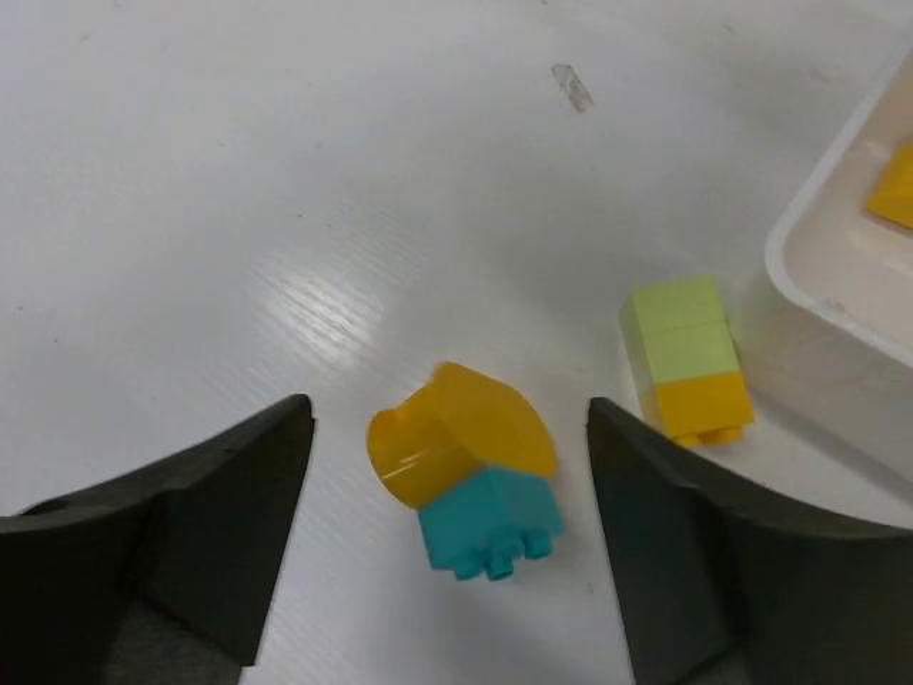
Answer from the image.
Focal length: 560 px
Prompt: After img = np.flipud(img), which side of the cyan lego at x=500, y=517 is the lime green brick at x=695, y=350 on, right or left?
Response: right

Prompt: When the lime green brick at x=695, y=350 is spotted after the cyan lego at x=500, y=517 during a straight side-to-side glance across the photo, toward which side, left or right, is the glance moving?
Response: right

